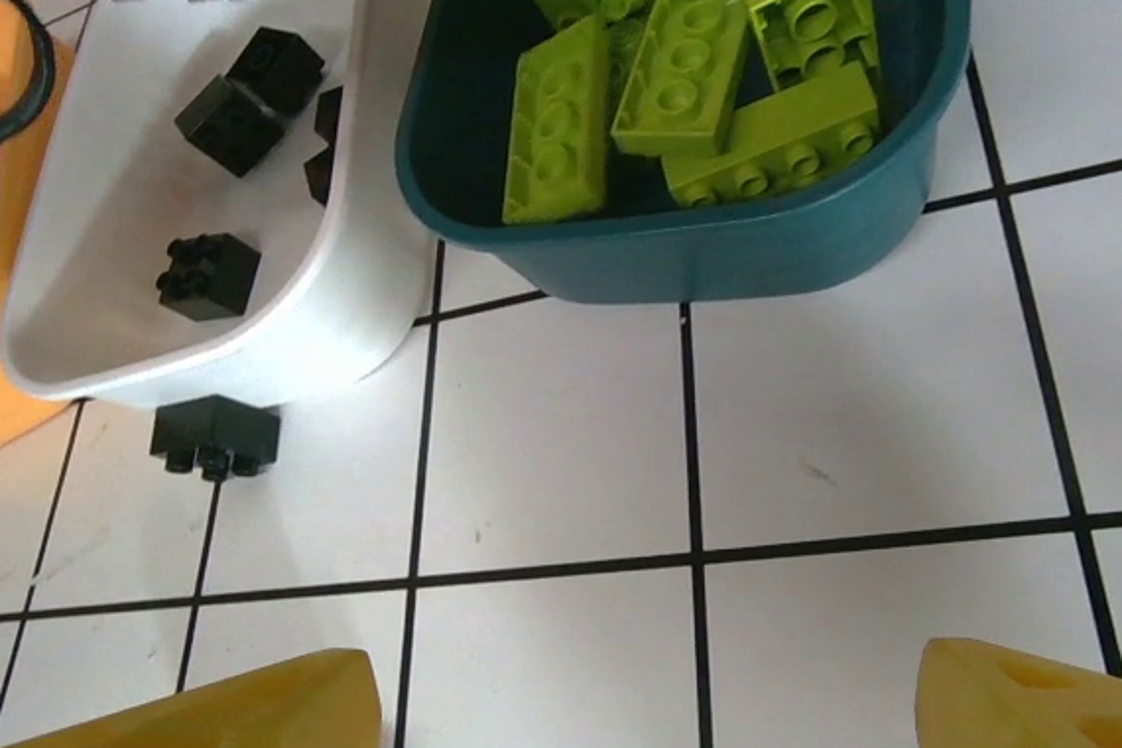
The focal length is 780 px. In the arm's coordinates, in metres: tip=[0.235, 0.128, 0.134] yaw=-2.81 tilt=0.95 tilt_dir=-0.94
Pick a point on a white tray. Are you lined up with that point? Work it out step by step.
White tray: pixel (124, 186)
Going straight down, the gripper lands at: (827, 720)
Offset right in the picture ~ -0.277 m
Offset up in the picture ~ 0.228 m
Picture right, in the arm's axes = (cos(yaw), sin(yaw)) = (cos(-2.81), sin(-2.81)) = (-0.946, -0.326)
Picture up, in the arm's axes = (-sin(yaw), cos(yaw)) = (0.326, -0.946)
Move = offset right * picture right + offset up * picture up = -0.277 * (-0.946, -0.326) + 0.228 * (0.326, -0.946) = (0.336, -0.125) m
New position = tip + move = (0.235, 0.128) + (0.336, -0.125) = (0.571, 0.003) m
Length of the move = sqrt(0.336**2 + (-0.125)**2) = 0.358 m
Lined up (within 0.02 m)? 0.358 >= 0.02, so no
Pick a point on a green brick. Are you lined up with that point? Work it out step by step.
Green brick: pixel (558, 140)
Going straight down, the gripper lands at: (827, 720)
Offset right in the picture ~ -0.052 m
Offset up in the picture ~ 0.162 m
Picture right, in the arm's axes = (cos(yaw), sin(yaw)) = (cos(-2.81), sin(-2.81)) = (-0.946, -0.326)
Picture up, in the arm's axes = (-sin(yaw), cos(yaw)) = (0.326, -0.946)
Move = offset right * picture right + offset up * picture up = -0.052 * (-0.946, -0.326) + 0.162 * (0.326, -0.946) = (0.102, -0.136) m
New position = tip + move = (0.235, 0.128) + (0.102, -0.136) = (0.337, -0.008) m
Length of the move = sqrt(0.102**2 + (-0.136)**2) = 0.170 m
Lined up (within 0.02 m)? 0.170 >= 0.02, so no
